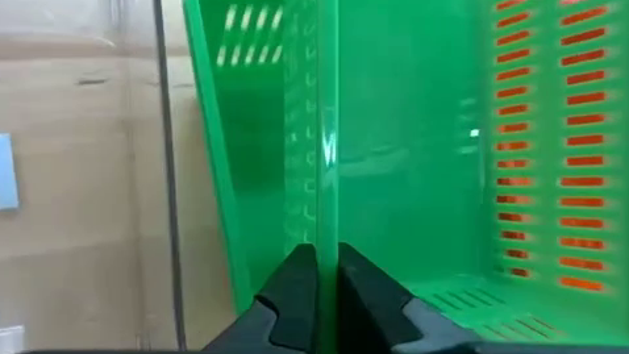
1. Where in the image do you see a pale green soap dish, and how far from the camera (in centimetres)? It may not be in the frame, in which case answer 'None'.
None
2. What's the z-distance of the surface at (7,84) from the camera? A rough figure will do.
around 18 centimeters
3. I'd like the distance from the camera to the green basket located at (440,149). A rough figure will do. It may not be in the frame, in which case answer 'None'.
around 19 centimeters
